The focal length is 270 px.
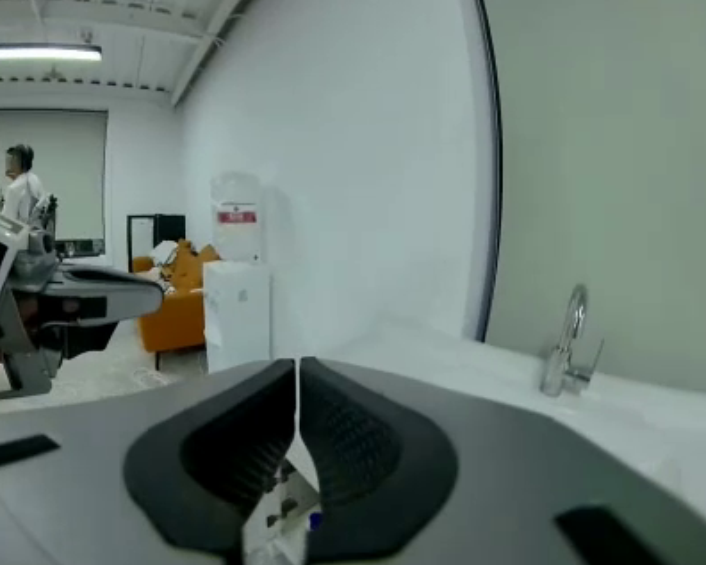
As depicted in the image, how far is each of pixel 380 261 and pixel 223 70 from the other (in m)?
2.10

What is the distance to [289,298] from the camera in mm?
1300

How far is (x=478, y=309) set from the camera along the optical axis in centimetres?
77.6

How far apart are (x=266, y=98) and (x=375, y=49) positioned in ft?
2.59

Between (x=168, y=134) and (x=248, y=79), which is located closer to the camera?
(x=248, y=79)

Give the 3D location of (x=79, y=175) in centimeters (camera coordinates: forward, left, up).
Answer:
(233.8, 372.3, 133.1)

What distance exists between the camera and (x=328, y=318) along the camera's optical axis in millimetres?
1110

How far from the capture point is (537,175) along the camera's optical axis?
630mm

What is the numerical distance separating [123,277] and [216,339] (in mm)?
1247

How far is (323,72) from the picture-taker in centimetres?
89.0

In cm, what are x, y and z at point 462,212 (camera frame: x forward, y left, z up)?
(66.6, -28.1, 16.7)

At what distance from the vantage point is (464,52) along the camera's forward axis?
540mm

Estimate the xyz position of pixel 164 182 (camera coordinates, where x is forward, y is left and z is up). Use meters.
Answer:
(3.048, 2.644, 1.355)

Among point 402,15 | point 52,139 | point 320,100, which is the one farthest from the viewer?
point 52,139

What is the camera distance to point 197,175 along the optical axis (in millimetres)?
2358

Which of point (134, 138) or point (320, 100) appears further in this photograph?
point (134, 138)

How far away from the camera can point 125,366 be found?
61.85 inches

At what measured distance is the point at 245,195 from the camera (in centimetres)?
118.0

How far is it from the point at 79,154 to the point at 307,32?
3842mm

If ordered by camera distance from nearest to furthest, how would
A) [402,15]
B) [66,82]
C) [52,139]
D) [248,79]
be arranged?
1. [402,15]
2. [248,79]
3. [66,82]
4. [52,139]

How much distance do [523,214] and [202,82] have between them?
10.129ft

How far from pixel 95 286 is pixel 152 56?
11.323ft

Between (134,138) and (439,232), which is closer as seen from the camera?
(439,232)
